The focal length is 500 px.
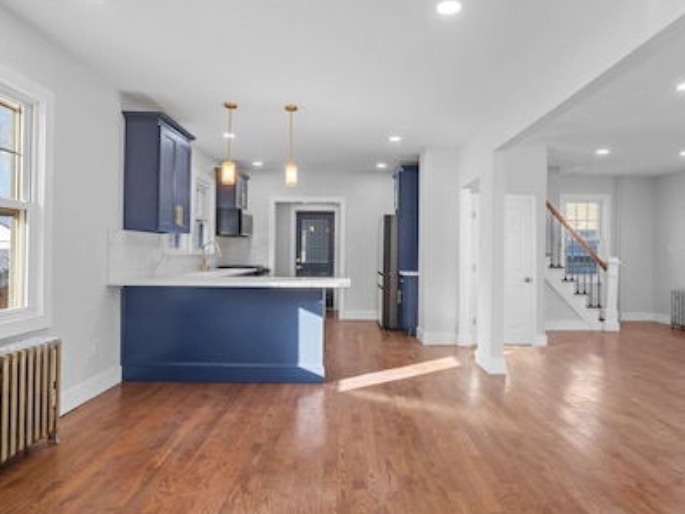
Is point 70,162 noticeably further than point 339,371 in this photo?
No

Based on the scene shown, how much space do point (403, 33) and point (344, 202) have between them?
5641 mm

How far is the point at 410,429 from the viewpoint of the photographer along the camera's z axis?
3.40 metres

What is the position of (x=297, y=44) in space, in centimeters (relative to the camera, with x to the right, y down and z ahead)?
(-30, -142, 332)

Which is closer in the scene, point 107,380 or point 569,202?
point 107,380

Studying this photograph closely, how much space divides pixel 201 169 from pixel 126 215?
2.58m

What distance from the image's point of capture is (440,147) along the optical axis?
21.1ft

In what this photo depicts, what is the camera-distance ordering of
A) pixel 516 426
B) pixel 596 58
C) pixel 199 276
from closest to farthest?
pixel 596 58 → pixel 516 426 → pixel 199 276

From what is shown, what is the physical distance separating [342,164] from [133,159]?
373 cm

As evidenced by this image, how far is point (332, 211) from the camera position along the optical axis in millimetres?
8990

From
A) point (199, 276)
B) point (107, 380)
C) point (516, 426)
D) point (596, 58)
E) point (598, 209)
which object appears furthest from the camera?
point (598, 209)

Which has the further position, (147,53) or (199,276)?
(199,276)

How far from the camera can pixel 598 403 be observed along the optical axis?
158 inches

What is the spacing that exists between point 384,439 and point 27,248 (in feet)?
8.59

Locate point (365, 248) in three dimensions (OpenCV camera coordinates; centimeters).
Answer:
(42, -16, 882)

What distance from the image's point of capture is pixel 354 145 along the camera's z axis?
637cm

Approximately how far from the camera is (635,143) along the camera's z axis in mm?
6174

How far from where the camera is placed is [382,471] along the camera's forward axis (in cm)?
275

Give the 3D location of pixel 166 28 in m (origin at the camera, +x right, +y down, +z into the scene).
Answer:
(-1.10, -1.43, 3.15)

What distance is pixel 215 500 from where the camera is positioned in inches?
96.2

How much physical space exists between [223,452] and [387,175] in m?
6.46

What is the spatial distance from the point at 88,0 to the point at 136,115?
1.82m

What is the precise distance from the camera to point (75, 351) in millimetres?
3967
